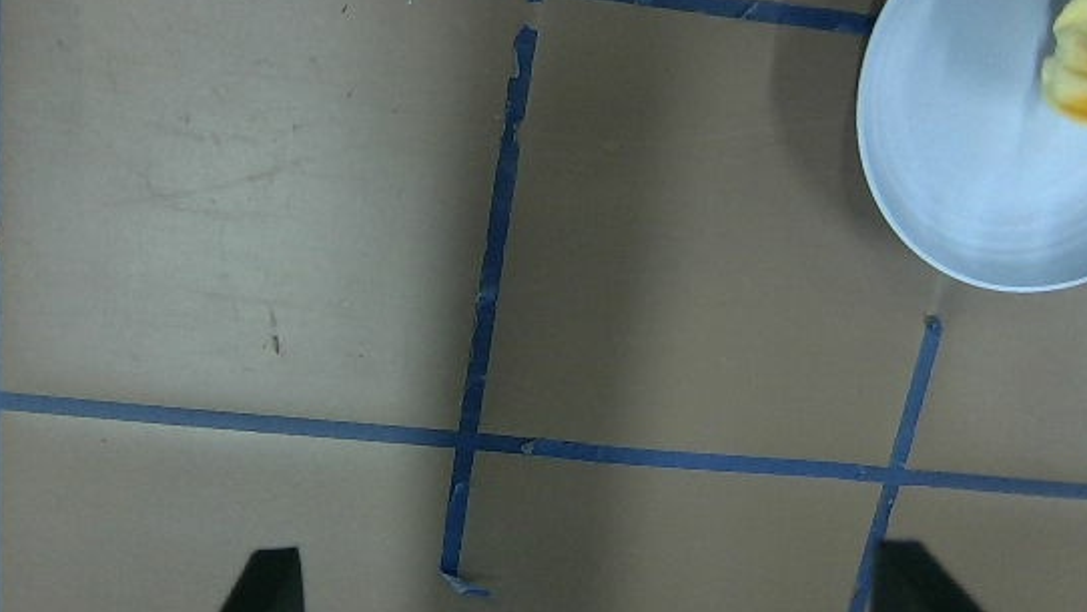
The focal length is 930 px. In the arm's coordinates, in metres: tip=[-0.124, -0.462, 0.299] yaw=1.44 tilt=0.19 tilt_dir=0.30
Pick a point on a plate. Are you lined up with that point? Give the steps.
Plate: pixel (1011, 197)
Where the gripper would land: (482, 178)
Offset right in the picture: about 0.271 m
Offset up in the picture: about -0.016 m
Picture right, in the arm's axes = (cos(yaw), sin(yaw)) = (cos(1.44), sin(1.44)) = (0.130, 0.991)
Picture up, in the arm's axes = (-sin(yaw), cos(yaw)) = (-0.991, 0.130)
Move = offset right * picture right + offset up * picture up = 0.271 * (0.130, 0.991) + (-0.016) * (-0.991, 0.130) = (0.051, 0.266) m
Target = tip + move = (-0.124, -0.462) + (0.051, 0.266) = (-0.073, -0.196) m
Distance to move = sqrt(0.051^2 + 0.266^2) = 0.271 m
Lined up (within 0.02 m)? 0.271 >= 0.02, so no
